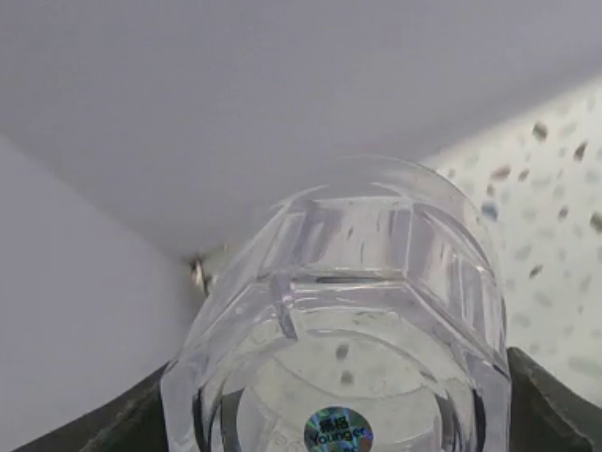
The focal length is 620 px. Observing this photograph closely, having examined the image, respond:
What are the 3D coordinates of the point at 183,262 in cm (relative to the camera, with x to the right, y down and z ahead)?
(-13.0, 4.2, 71.9)

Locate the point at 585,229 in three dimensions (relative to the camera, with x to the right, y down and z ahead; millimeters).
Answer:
(266, 2, 546)

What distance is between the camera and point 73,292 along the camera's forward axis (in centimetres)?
50.5

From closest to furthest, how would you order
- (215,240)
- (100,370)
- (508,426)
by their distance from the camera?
(508,426), (100,370), (215,240)

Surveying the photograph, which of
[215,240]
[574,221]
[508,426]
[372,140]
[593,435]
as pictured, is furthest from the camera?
[215,240]

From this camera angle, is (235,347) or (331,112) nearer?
(235,347)

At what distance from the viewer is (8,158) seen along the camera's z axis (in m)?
0.511

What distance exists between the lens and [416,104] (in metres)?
0.600

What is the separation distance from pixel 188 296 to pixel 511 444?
23.85 inches

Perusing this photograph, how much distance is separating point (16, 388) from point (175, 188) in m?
0.261

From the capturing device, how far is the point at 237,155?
1.961 feet

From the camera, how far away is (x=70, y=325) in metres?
0.480

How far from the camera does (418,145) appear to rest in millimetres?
650

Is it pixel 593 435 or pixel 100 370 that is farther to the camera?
pixel 100 370

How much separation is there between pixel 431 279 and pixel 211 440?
0.162 ft

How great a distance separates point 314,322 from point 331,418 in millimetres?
22

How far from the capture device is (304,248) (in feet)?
0.391

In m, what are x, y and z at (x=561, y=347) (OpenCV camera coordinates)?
(0.228, 0.106, 0.508)

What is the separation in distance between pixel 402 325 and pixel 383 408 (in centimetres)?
2.0

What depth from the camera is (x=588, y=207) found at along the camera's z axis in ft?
1.817

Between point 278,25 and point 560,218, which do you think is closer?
point 278,25

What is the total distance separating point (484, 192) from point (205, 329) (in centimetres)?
53.4

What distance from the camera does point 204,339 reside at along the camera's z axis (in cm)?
10.9
